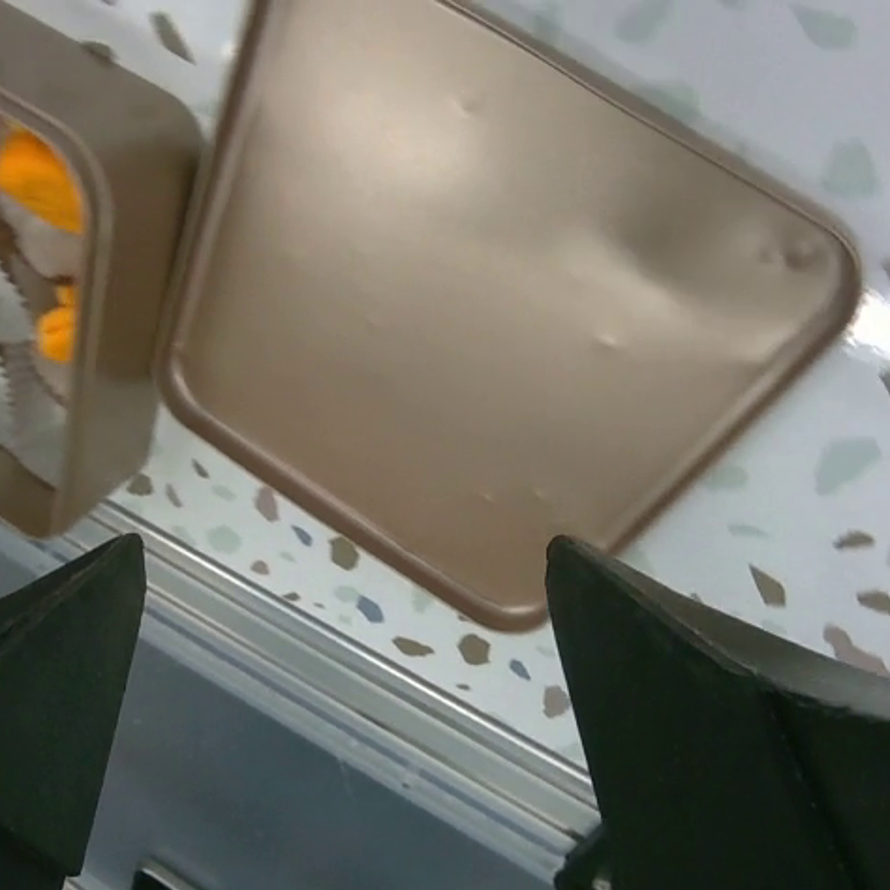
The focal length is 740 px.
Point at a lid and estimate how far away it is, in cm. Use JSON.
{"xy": [489, 301], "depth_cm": 23.5}
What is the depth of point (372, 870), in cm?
45.4
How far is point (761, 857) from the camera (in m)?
0.073
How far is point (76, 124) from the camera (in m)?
0.214
